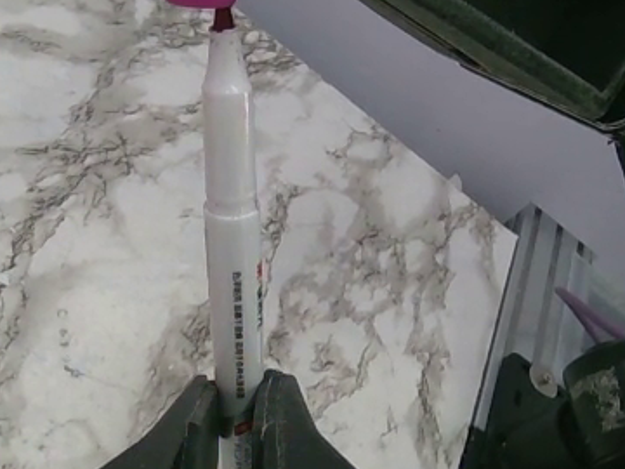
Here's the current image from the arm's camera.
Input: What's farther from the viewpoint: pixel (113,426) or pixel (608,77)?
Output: pixel (113,426)
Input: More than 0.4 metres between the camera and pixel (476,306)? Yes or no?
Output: yes
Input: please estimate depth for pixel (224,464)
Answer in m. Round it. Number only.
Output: 0.09
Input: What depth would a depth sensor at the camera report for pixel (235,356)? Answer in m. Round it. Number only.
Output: 0.13
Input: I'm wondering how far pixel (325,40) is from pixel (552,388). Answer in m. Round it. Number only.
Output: 0.38
